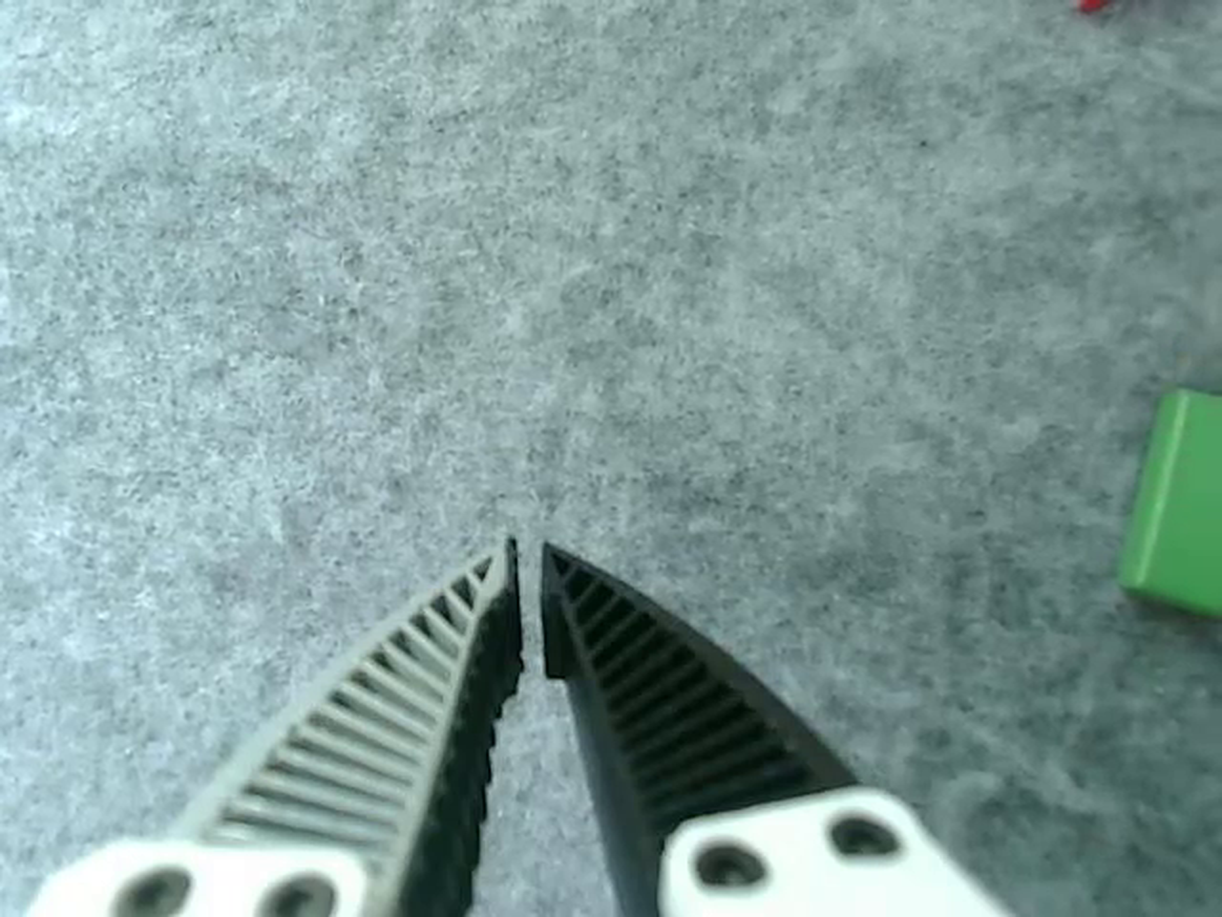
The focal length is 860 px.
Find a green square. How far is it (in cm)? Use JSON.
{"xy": [1179, 501], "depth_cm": 13.4}
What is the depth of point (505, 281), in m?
0.163
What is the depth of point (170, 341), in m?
0.171
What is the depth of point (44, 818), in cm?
16.0
